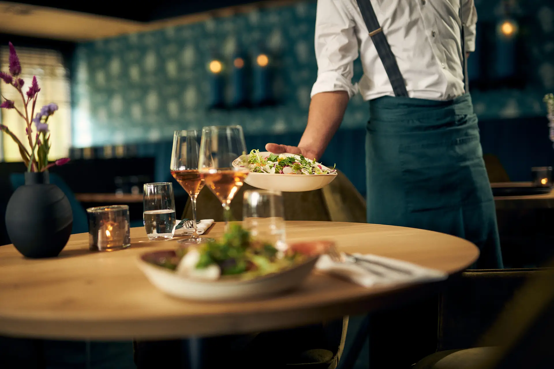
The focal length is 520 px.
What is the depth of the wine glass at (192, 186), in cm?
110.8
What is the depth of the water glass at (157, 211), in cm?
121.9
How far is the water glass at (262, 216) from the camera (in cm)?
82.6
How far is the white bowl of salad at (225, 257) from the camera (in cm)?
63.5
